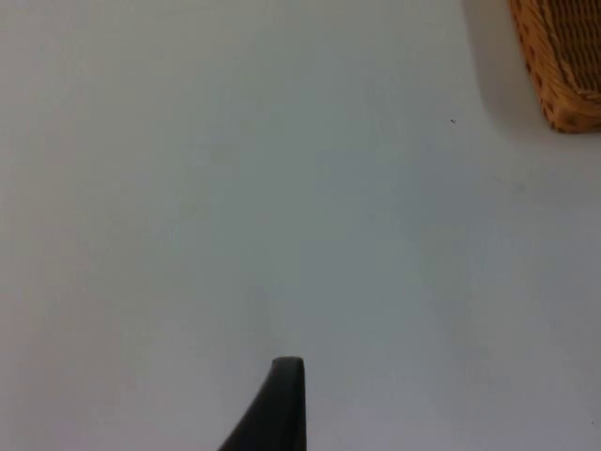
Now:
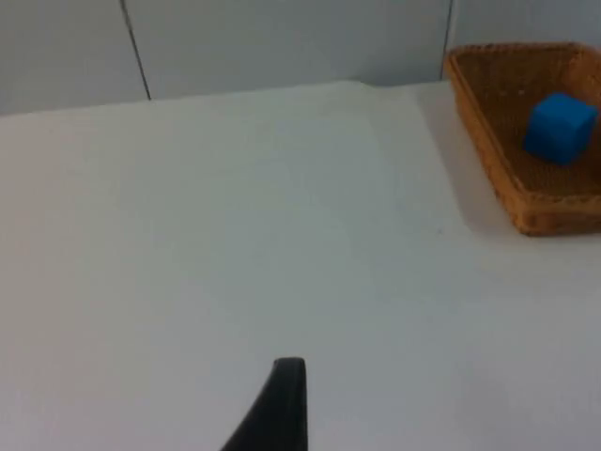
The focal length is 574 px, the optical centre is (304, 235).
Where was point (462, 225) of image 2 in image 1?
[481, 111]
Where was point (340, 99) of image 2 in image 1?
out of view
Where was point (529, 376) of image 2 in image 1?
[542, 323]
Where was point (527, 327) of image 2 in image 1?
[546, 258]
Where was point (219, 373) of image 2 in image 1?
[178, 312]
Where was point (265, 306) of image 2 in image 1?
[233, 223]
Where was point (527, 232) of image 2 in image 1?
[559, 128]
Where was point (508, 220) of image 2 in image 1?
[538, 106]
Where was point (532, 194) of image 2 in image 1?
[584, 94]
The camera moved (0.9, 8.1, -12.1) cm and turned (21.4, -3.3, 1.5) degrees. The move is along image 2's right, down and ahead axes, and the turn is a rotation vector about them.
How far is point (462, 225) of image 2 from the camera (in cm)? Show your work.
In image 1: (481, 111)
Lens distortion: small
With the camera's turn undone = (481, 111) rotated by (-21.4, 3.3, -1.5) degrees = (515, 323)
Shift in y = 323 - 225 = 98 px
Pixels from centre = 323 - 235 = 88 px
Depth = (focal length * move down - pixels from centre * move ahead) / shift = (574 * 8.1 - 88 * (-12.1)) / 98 = (4649.4 - (-1064.8)) / 98 = 5714.2 / 98 = 58.3 cm
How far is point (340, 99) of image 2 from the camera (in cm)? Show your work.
In image 1: out of view, so can't triangulate
Estimated depth ≈ 75.4 cm
